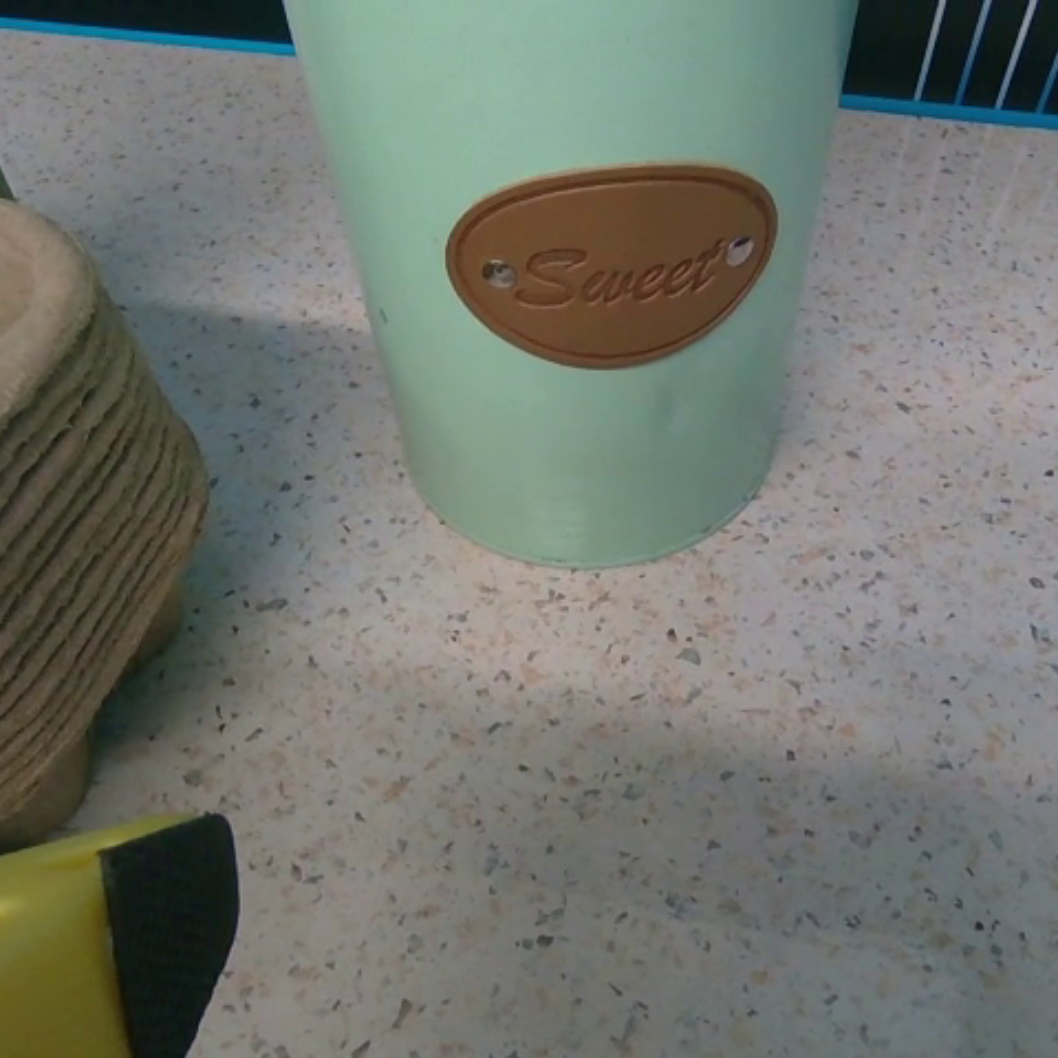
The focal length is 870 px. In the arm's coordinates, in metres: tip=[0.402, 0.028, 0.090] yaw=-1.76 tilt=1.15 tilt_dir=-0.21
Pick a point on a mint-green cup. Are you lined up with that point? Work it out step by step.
Mint-green cup: pixel (565, 452)
Where the gripper would land if lowered straight down: (631, 1014)
Gap right in the image ~ -0.015 m
Gap up in the image ~ 0.099 m
Image right, in the arm's axes = (cos(yaw), sin(yaw)) = (cos(-1.76), sin(-1.76)) = (-0.188, -0.982)
Image up, in the arm's axes = (-sin(yaw), cos(yaw)) = (0.982, -0.188)
Move = gap right * image right + gap up * image up = -0.015 * (-0.188, -0.982) + 0.099 * (0.982, -0.188) = (0.100, -0.004) m
Target = tip + move = (0.402, 0.028) + (0.100, -0.004) = (0.502, 0.024) m
Distance to move = sqrt(0.100**2 + (-0.004)**2) = 0.100 m
Lined up (within 0.02 m)? 0.100 >= 0.02, so no
